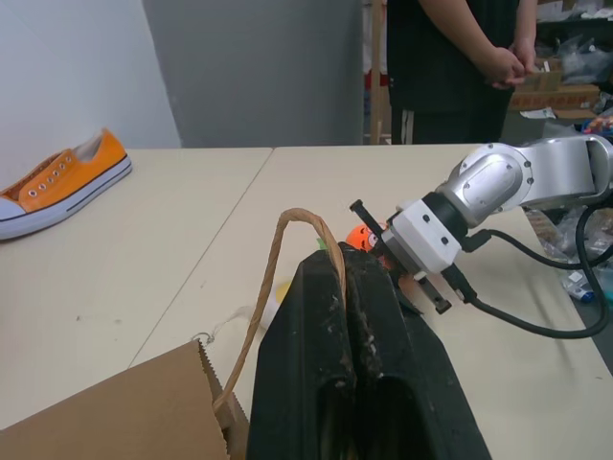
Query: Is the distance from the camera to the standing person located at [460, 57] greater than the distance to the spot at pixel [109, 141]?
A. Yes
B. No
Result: A
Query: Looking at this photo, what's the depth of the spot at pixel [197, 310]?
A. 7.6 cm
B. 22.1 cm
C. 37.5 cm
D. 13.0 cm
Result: C
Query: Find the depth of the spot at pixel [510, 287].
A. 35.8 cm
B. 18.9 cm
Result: A
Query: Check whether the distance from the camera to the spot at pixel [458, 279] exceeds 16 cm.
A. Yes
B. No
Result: A
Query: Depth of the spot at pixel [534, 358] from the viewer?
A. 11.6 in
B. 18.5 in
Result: A
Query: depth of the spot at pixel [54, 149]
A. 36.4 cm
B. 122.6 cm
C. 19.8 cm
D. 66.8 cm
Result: D
